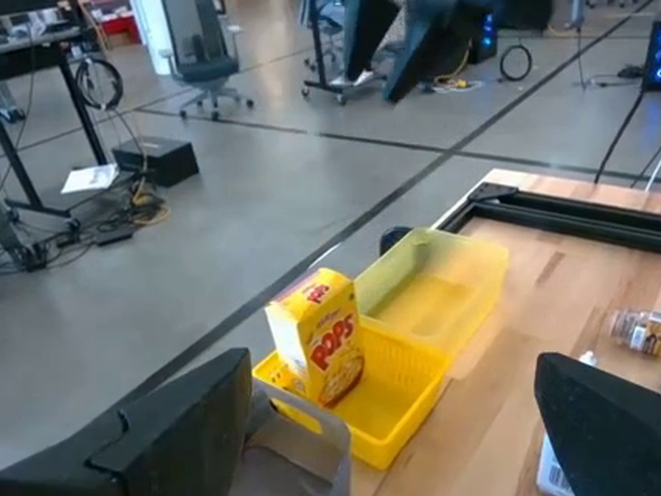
What's the grasp width for the box @ (x=311, y=312)? (in inches)
=> approximately 3.1 inches
Please give distance of the yellow tray @ (x=384, y=409) from the box @ (x=311, y=312). (in inches)
=> approximately 5.1 inches
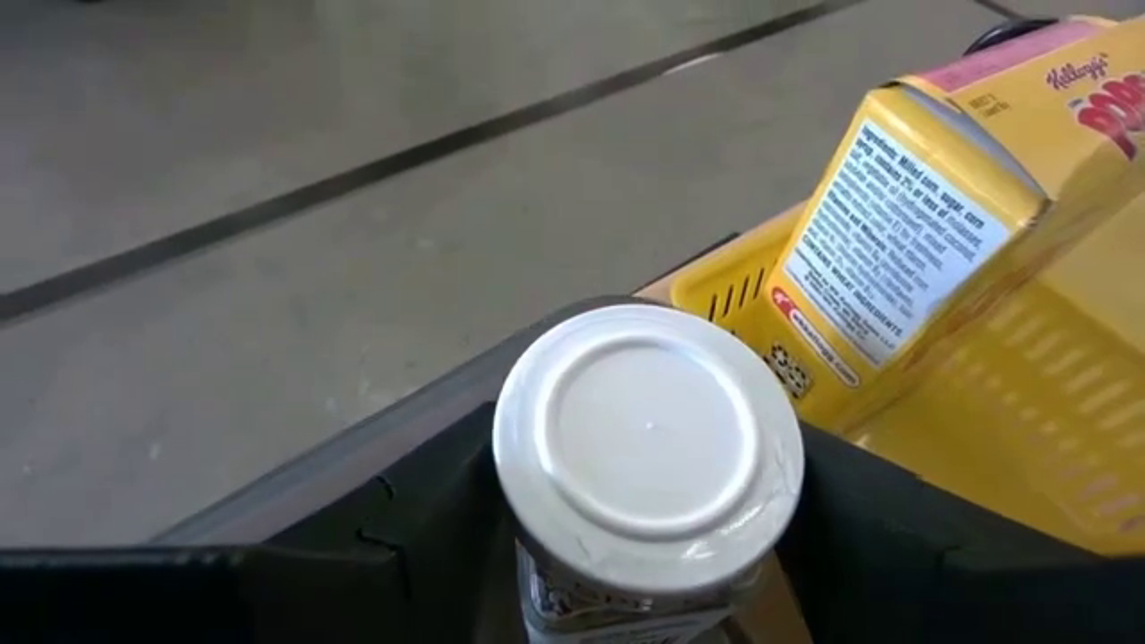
What's the grasp width for the white cap @ (x=650, y=444)? (in inches)
=> approximately 1.7 inches
